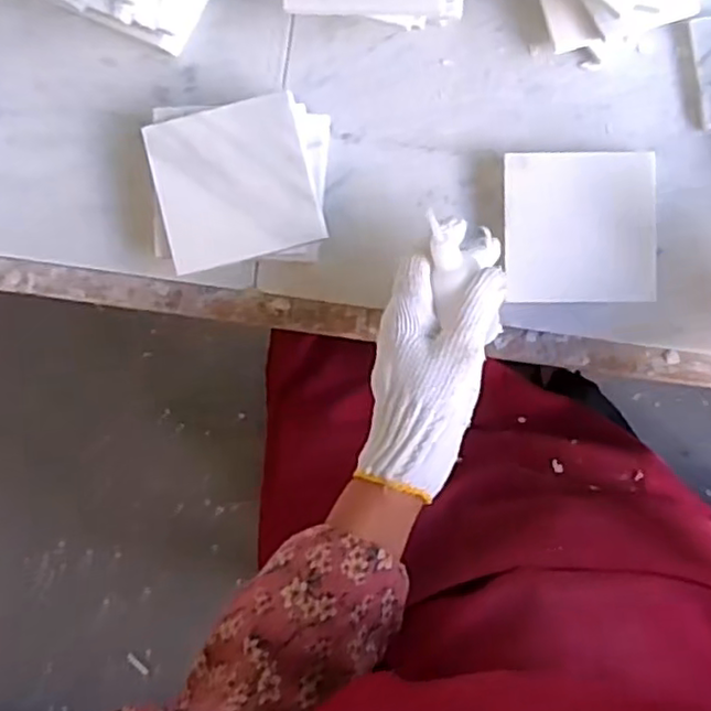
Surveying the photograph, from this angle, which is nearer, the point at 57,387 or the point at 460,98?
the point at 460,98

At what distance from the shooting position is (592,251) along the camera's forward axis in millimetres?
457

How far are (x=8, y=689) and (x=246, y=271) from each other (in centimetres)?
139.2

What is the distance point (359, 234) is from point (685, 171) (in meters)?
0.231

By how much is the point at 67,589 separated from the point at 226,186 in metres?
1.290

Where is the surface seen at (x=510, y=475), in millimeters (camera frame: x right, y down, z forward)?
(125, 92, 554)

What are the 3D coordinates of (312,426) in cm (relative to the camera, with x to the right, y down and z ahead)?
(-2.9, 5.3, 59.3)

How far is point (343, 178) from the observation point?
50.0cm

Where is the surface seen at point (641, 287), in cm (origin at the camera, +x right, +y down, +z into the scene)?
(19.3, -4.7, 45.1)

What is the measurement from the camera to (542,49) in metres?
0.471

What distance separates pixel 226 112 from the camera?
1.562 ft

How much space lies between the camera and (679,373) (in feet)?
1.600

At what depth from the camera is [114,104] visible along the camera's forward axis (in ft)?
1.763

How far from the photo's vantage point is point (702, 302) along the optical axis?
47.2cm

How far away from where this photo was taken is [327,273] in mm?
507

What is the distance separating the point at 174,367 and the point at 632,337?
1.060 m

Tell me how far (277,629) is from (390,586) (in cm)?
6.0

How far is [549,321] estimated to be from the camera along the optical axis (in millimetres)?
492

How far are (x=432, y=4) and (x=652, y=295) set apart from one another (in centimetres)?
23.7
